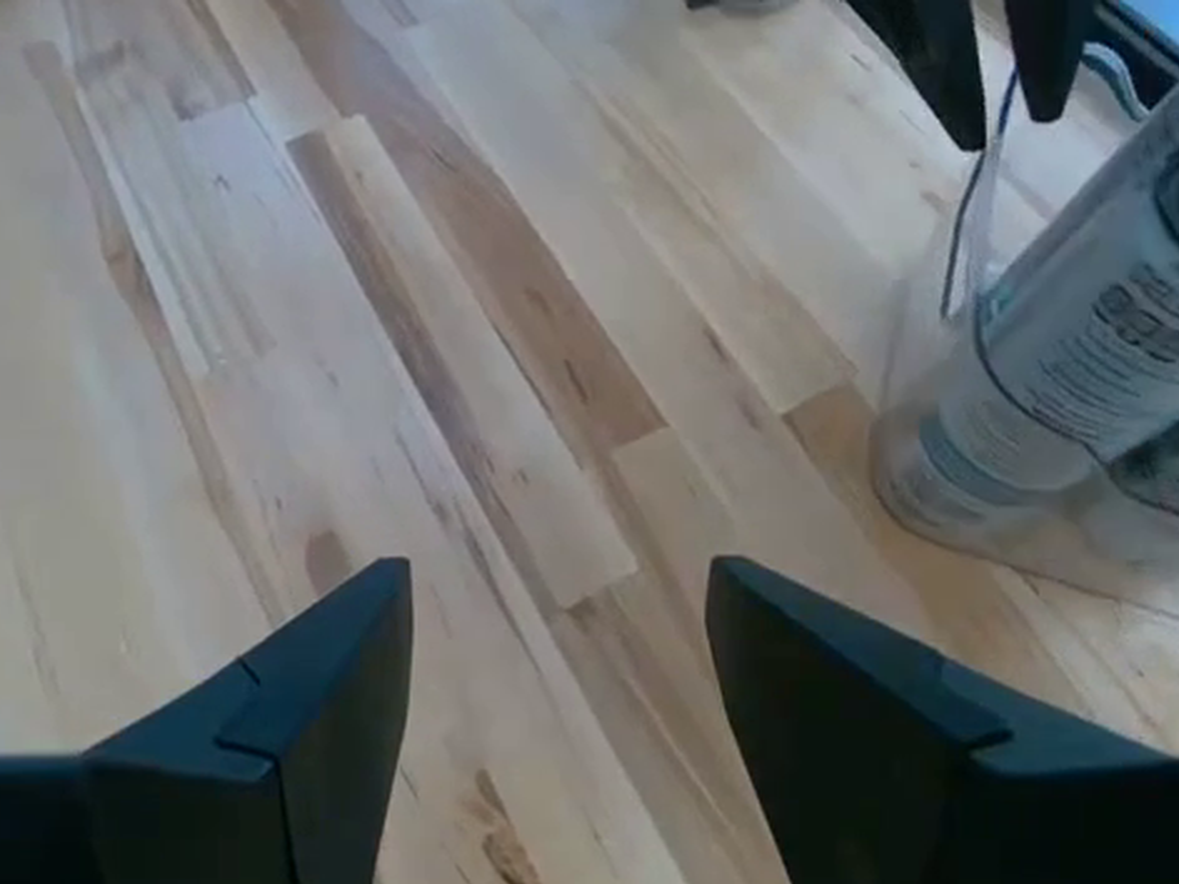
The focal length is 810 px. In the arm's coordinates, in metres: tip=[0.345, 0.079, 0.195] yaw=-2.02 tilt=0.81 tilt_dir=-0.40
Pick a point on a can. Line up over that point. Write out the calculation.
Can: at (1137, 328)
Spot straight below the gripper: (552, 742)
Gap right in the picture ≈ 0.160 m
Gap up in the picture ≈ 0.094 m
Picture right, in the arm's axes = (cos(yaw), sin(yaw)) = (cos(-2.02), sin(-2.02)) = (-0.434, -0.901)
Picture up, in the arm's axes = (-sin(yaw), cos(yaw)) = (0.901, -0.434)
Move = gap right × picture right + gap up × picture up = 0.160 × (-0.434, -0.901) + 0.094 × (0.901, -0.434) = (0.015, -0.185) m
Target = tip + move = (0.345, 0.079) + (0.015, -0.185) = (0.360, -0.106) m
Distance to move = √(0.015² + (-0.185)²) = 0.186 m
Lined up already (within 0.02 m)? 0.186 ≥ 0.02, so no
